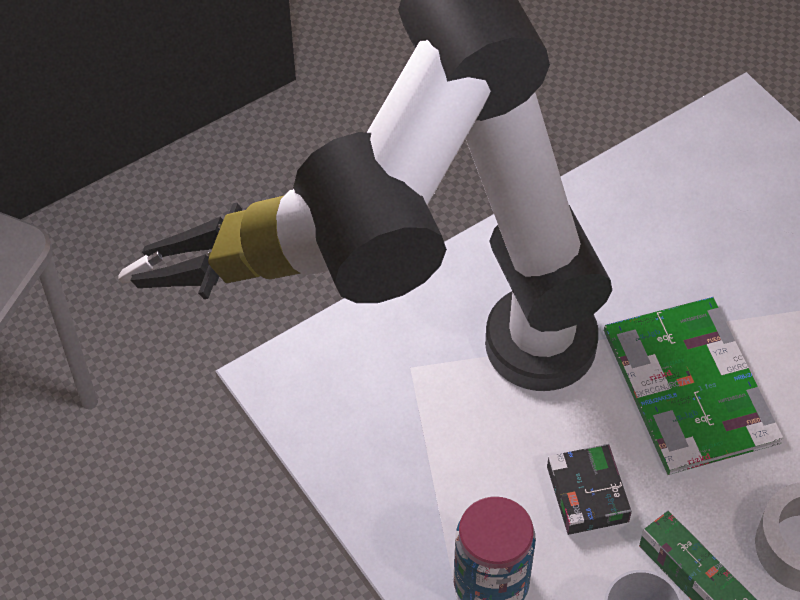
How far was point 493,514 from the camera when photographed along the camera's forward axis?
1.66 meters

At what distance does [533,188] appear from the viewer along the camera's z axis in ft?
5.23

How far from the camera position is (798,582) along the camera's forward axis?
1.73m

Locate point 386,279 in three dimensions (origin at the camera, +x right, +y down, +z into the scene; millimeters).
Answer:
(-11, -17, 1381)

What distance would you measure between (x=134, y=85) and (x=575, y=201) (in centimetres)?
114.2

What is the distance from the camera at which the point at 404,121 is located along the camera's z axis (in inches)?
54.32

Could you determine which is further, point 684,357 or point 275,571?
point 275,571

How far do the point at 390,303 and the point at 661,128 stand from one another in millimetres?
444

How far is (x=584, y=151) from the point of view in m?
3.08

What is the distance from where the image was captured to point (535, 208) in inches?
63.83

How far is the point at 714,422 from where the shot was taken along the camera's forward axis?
1.85 m

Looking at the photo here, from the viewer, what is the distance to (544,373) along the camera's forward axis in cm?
186.5

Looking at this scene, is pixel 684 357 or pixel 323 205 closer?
pixel 323 205

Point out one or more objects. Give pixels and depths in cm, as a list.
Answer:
- jar (494,551): 163.9 cm
- box (588,489): 178.9 cm

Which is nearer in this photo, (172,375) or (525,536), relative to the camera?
(525,536)

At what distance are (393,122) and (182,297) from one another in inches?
61.76

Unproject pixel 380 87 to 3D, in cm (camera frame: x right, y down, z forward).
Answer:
(-3.8, -41.4, 317.1)

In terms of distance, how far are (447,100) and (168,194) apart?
5.600 feet
